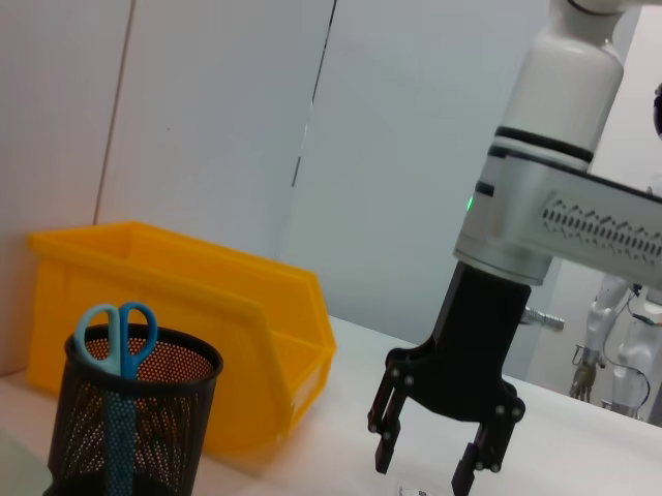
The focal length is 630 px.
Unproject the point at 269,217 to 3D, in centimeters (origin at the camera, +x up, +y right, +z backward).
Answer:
(4.6, -7.5, -87.3)

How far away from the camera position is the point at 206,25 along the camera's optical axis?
0.612 metres

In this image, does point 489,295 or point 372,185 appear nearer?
point 489,295

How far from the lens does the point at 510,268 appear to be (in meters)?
0.365

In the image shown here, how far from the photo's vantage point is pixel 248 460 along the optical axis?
0.454m

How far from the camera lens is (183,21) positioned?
578 millimetres

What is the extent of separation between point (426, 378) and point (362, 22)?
0.617 metres

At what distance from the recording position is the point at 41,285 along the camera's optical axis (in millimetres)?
460

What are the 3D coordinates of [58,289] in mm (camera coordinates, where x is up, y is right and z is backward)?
(-28, -190, -456)

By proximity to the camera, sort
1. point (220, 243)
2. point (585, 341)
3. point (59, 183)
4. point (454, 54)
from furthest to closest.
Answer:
point (585, 341) > point (454, 54) > point (220, 243) > point (59, 183)

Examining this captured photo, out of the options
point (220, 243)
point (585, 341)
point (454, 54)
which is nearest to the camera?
point (220, 243)

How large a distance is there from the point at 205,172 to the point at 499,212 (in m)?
0.401

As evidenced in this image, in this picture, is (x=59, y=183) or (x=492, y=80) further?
(x=492, y=80)

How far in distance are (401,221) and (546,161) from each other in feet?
1.798

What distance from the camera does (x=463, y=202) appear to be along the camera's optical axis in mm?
878

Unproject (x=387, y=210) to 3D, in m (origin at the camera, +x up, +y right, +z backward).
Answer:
(0.058, 0.091, -0.897)

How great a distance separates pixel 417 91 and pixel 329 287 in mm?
305

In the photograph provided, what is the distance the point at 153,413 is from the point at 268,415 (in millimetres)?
132

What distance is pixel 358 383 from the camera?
648mm

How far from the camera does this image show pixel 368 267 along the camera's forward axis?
35.95 inches

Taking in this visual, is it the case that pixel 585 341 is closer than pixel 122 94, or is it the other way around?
pixel 122 94

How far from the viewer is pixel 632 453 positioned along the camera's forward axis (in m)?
0.640

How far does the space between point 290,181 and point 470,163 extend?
0.827ft
